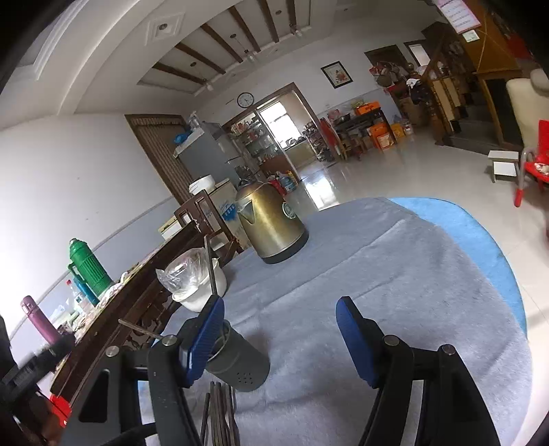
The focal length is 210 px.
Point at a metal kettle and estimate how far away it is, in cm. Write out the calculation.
Position in the image: (273, 228)
Edges: (243, 186), (291, 255)
Span in the image = √((291 − 243)² + (255 − 186)²) = 84 px
True span ≈ 22.5 cm
Distance from the camera = focal length × true span ÷ span in the image = 210 × 22.5 ÷ 84 = 56.2 cm
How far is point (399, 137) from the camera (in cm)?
342.3
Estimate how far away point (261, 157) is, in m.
4.594
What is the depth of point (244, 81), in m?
3.653
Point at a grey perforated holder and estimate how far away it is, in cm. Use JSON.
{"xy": [235, 361], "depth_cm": 24.7}
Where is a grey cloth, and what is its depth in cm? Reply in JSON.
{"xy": [408, 279], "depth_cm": 28.4}
